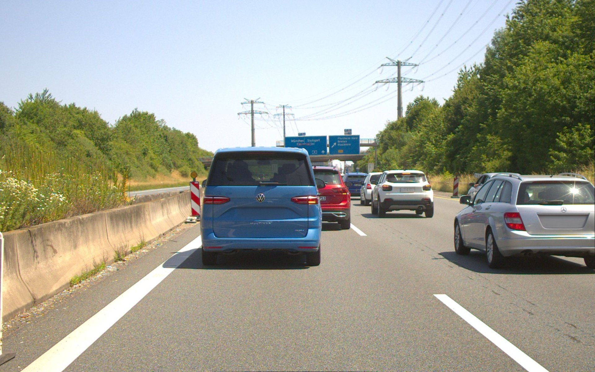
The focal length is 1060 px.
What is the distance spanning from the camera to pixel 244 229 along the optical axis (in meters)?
16.0

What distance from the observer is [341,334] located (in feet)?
32.4

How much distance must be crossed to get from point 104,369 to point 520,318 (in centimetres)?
476

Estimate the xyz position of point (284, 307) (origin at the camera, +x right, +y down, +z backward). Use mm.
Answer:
(-119, 1382, -11759)

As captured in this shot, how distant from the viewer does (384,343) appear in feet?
30.5

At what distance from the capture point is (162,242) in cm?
2229

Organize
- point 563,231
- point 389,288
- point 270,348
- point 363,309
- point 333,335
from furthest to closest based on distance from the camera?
point 563,231, point 389,288, point 363,309, point 333,335, point 270,348

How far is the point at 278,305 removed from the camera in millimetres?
11820

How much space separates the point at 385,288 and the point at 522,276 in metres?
2.63

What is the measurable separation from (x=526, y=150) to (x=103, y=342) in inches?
2440

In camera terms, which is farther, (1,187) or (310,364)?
(1,187)

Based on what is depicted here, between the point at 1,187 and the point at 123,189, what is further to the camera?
the point at 123,189

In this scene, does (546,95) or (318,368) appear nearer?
(318,368)

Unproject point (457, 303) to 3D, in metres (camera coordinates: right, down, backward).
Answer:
(1.86, 1.38, -12.18)

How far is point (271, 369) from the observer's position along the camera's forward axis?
815 cm

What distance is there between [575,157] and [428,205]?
2678cm

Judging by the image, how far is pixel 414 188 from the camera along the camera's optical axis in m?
33.7

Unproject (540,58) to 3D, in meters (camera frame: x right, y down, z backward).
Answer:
(15.48, -7.73, -66.95)

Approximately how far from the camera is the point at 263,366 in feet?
27.0

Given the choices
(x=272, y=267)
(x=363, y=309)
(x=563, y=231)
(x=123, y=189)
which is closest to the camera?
(x=363, y=309)

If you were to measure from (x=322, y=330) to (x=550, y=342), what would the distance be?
213 cm

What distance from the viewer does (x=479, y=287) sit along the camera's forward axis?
45.6 feet

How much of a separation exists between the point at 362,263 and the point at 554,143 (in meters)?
46.0
